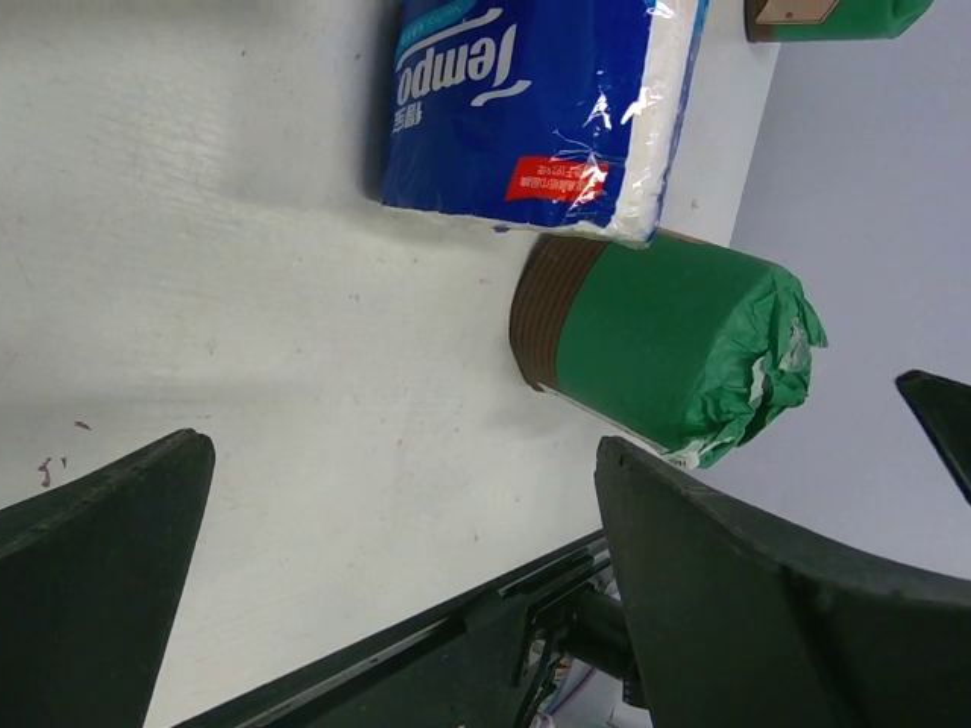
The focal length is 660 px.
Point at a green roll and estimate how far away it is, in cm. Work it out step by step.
Position in the image: (669, 332)
Endpoints: (521, 285), (806, 394)
Size in pixels = √((806 - 521)² + (394 - 285)²) = 305 px
Actual size ≈ 16.4 cm
Distance from the camera = focal length · actual size / size in pixels = 660 · 16.4 / 305 = 35.5 cm
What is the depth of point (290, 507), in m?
0.273
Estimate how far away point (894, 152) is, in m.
0.703
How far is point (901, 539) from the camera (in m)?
0.698
